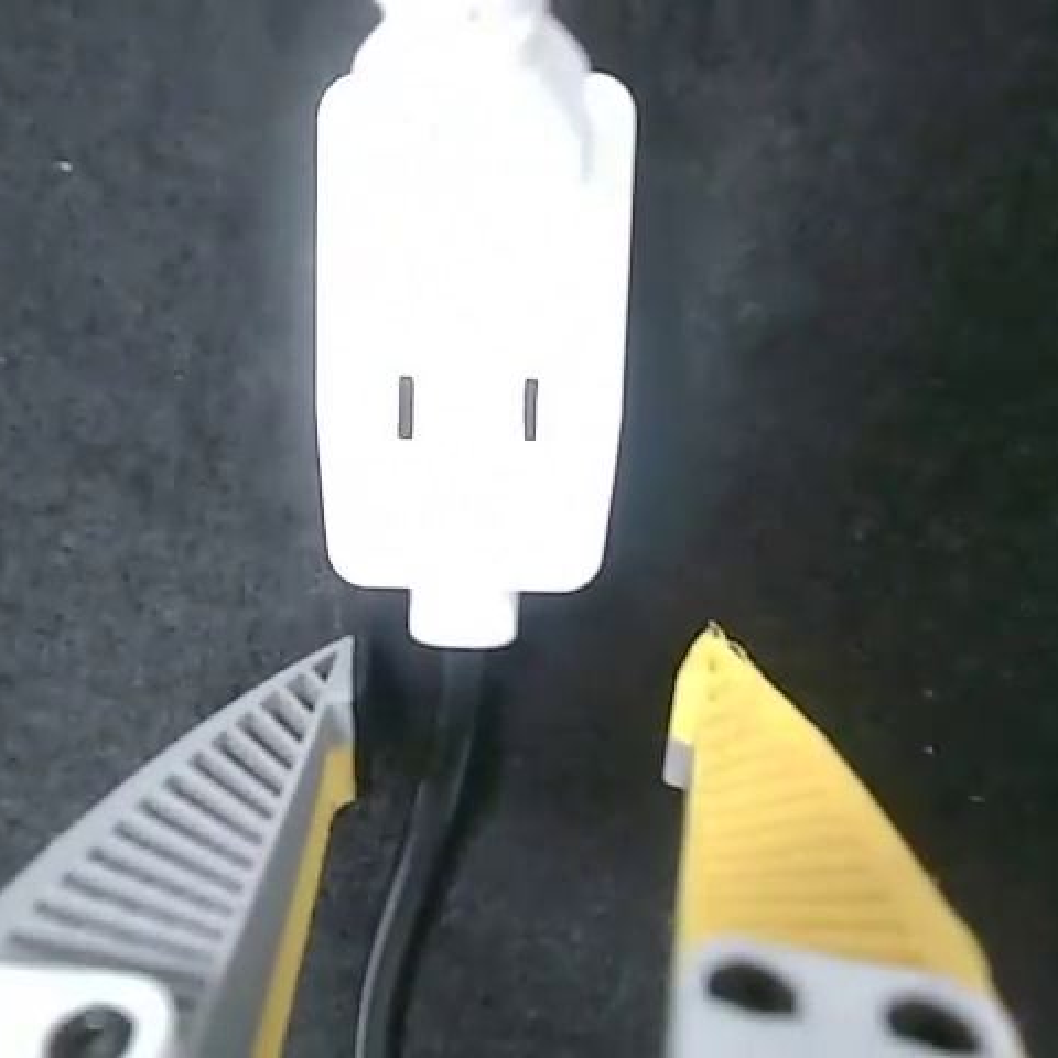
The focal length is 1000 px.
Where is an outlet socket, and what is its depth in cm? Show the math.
Position in the image: (470, 331)
Endpoints: (316, 325), (627, 325)
Apparent size = 627 − 316 = 311 px
Actual size ≈ 2.8 cm
Distance = focal length × actual size ÷ apparent size = 1000 × 2.8 ÷ 311 = 9.0 cm
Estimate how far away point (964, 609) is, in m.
0.11
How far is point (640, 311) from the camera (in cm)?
10.8
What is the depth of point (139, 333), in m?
0.11
